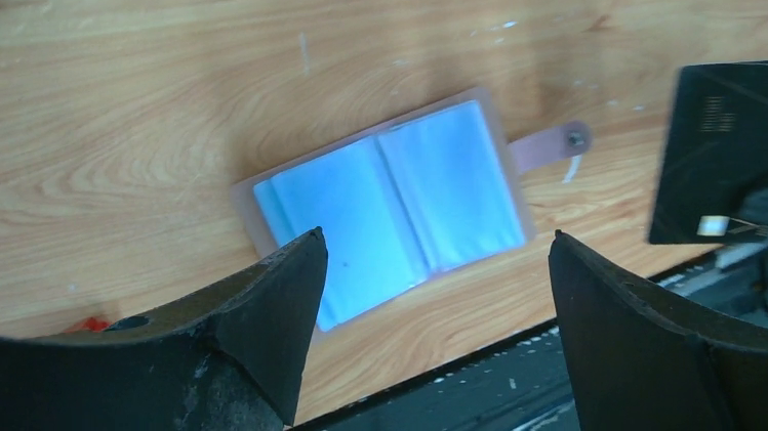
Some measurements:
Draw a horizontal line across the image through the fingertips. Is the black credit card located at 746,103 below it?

No.

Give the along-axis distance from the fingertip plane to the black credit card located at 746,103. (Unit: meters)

0.048 meters.

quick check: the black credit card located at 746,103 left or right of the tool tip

Right.

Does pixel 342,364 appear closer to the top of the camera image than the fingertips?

No.

